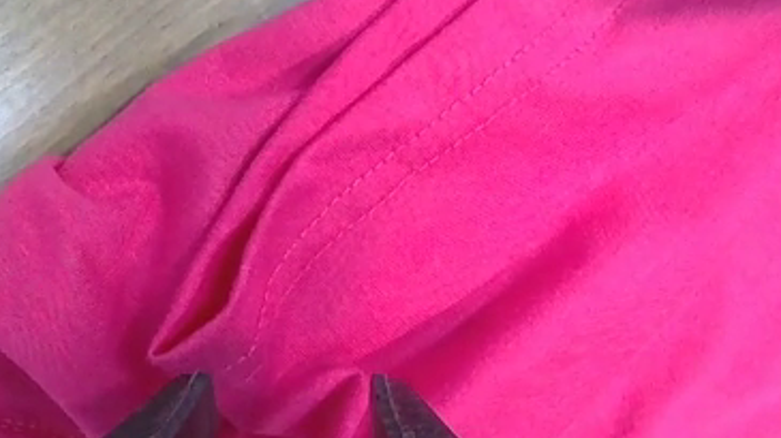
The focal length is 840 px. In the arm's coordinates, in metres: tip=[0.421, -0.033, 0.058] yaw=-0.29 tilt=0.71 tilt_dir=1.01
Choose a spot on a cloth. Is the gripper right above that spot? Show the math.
Cloth: pixel (666, 233)
Spot straight below the gripper: (270, 359)
Offset right in the picture ≈ 0.091 m
Offset up in the picture ≈ 0.022 m
Picture right, in the arm's axes = (cos(yaw), sin(yaw)) = (cos(-0.29), sin(-0.29)) = (0.958, -0.286)
Picture up, in the arm's axes = (-sin(yaw), cos(yaw)) = (0.286, 0.958)
Move = offset right · picture right + offset up · picture up = 0.091 · (0.958, -0.286) + 0.022 · (0.286, 0.958) = (0.093, -0.005) m
Target = tip + move = (0.421, -0.033) + (0.093, -0.005) = (0.514, -0.038) m
Distance to move = √(0.093² + (-0.005)²) = 0.093 m
Lined up (within 0.02 m)? 0.093 ≥ 0.02, so no
